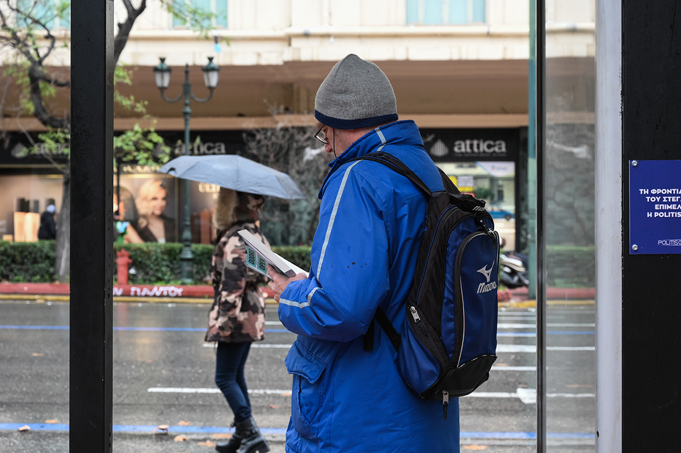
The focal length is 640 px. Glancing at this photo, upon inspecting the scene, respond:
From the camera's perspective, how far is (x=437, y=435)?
2004 mm

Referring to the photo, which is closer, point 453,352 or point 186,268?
point 453,352

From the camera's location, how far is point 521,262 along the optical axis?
635 inches

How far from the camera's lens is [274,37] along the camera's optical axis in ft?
58.5

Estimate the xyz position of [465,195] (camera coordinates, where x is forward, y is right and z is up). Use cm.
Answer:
(203, 40, 10)

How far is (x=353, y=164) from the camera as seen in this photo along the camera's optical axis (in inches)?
78.4

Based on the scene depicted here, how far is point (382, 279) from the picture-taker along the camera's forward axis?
185 cm

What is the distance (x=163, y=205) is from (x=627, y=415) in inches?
821

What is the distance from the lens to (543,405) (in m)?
2.66

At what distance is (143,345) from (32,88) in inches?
351

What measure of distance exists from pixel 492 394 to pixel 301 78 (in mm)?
13954

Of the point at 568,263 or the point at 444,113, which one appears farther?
the point at 444,113

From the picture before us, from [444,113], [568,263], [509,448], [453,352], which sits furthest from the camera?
[444,113]

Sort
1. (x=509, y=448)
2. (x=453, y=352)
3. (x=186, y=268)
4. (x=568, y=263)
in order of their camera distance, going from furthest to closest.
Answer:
(x=186, y=268), (x=509, y=448), (x=568, y=263), (x=453, y=352)

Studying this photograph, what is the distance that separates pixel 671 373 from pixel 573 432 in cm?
53

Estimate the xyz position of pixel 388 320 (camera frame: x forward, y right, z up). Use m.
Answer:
(1.95, 0.15, -0.29)

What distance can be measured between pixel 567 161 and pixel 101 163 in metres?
1.72

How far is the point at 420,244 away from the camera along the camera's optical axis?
6.38 feet

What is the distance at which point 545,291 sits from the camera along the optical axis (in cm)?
267

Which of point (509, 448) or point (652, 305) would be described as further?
point (509, 448)

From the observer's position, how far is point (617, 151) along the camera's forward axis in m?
2.00

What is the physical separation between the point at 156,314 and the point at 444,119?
36.6 feet

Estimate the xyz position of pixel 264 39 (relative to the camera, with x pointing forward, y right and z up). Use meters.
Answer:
(17.92, -2.14, 5.25)
